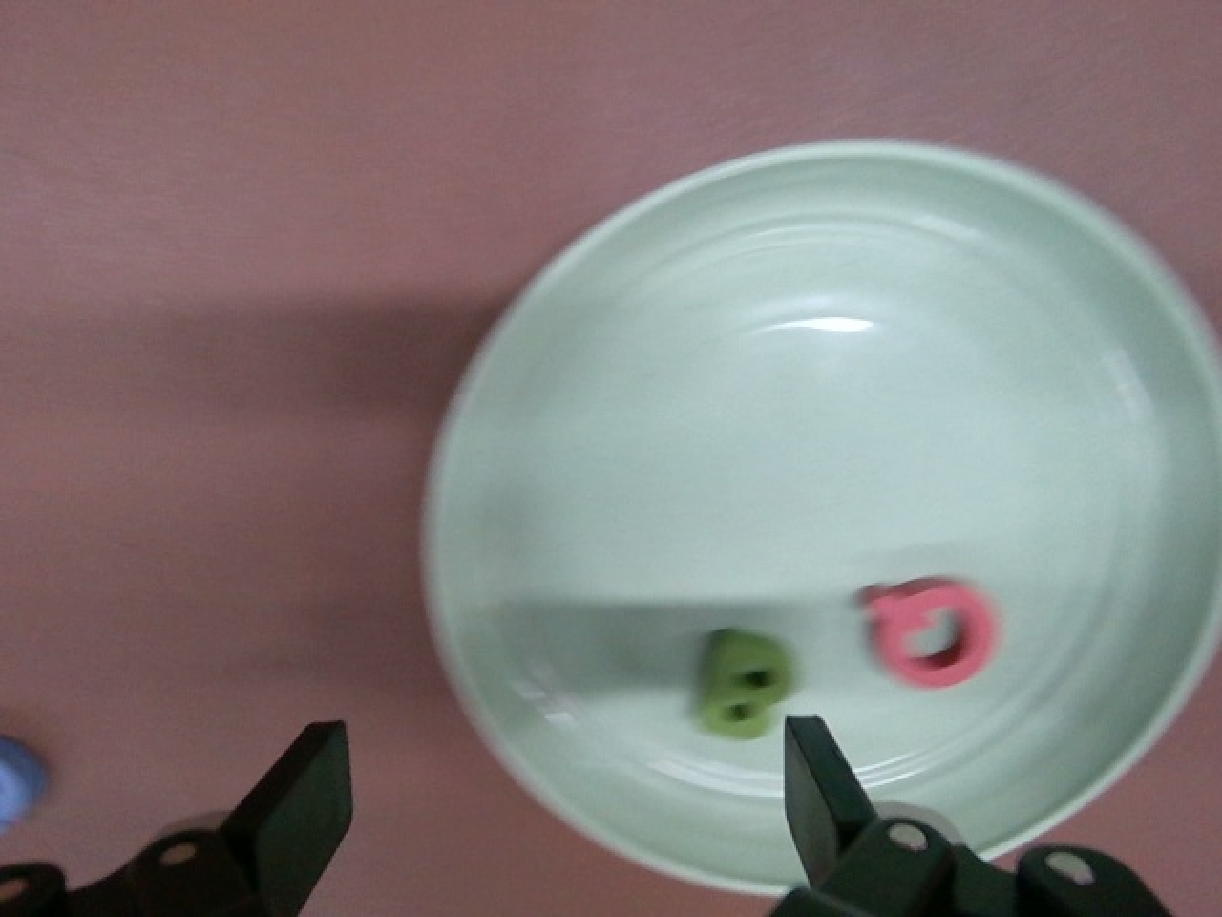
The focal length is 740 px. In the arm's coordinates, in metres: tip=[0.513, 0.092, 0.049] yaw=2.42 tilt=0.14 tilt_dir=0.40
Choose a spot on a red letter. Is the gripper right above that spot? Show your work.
Red letter: pixel (932, 633)
Spot straight below the gripper: (586, 629)
Offset right in the image ≈ 0.097 m
Offset up in the image ≈ 0.000 m
Image right, in the arm's axes = (cos(yaw), sin(yaw)) = (cos(2.42), sin(2.42)) = (-0.751, 0.661)
Image up, in the arm's axes = (-sin(yaw), cos(yaw)) = (-0.661, -0.751)
Move = offset right * image right + offset up * image up = 0.097 * (-0.751, 0.661) + 0.000 * (-0.661, -0.751) = (-0.073, 0.064) m
Goal = tip + move = (0.513, 0.092) + (-0.073, 0.064) = (0.440, 0.156) m
Distance to move = sqrt((-0.073)^2 + 0.064^2) = 0.097 m
Lined up (within 0.02 m)? 0.097 >= 0.02, so no
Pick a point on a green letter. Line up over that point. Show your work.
Green letter: pixel (741, 684)
Spot straight below the gripper: (586, 629)
Offset right in the image ≈ 0.044 m
Offset up in the image ≈ -0.015 m
Image right, in the arm's axes = (cos(yaw), sin(yaw)) = (cos(2.42), sin(2.42)) = (-0.751, 0.661)
Image up, in the arm's axes = (-sin(yaw), cos(yaw)) = (-0.661, -0.751)
Move = offset right * image right + offset up * image up = 0.044 * (-0.751, 0.661) + (-0.015) * (-0.661, -0.751) = (-0.023, 0.040) m
Goal = tip + move = (0.513, 0.092) + (-0.023, 0.040) = (0.490, 0.132) m
Distance to move = sqrt((-0.023)^2 + 0.040^2) = 0.046 m
Lined up already (within 0.02 m)? 0.046 >= 0.02, so no
